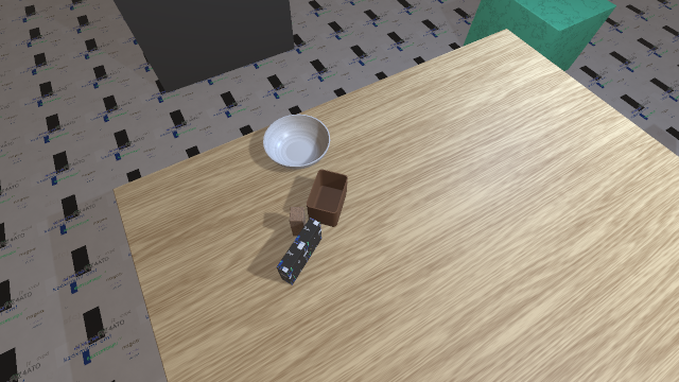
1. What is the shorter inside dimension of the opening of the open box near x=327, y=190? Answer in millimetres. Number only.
67
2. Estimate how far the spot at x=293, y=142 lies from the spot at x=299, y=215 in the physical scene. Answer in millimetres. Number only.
271
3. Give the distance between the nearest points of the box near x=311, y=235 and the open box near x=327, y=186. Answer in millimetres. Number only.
29
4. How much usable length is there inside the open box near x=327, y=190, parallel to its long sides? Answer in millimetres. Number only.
98
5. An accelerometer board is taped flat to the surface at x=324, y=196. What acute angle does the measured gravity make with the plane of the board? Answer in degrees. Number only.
89
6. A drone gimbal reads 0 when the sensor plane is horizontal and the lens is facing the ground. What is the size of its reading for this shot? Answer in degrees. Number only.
30
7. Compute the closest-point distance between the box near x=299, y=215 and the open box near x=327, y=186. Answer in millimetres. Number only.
10
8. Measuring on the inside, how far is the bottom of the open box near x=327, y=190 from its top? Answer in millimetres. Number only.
70
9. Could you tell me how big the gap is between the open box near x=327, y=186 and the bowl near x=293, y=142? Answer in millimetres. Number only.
37
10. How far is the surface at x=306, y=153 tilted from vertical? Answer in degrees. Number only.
89
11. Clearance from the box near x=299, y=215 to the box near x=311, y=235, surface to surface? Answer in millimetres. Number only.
10
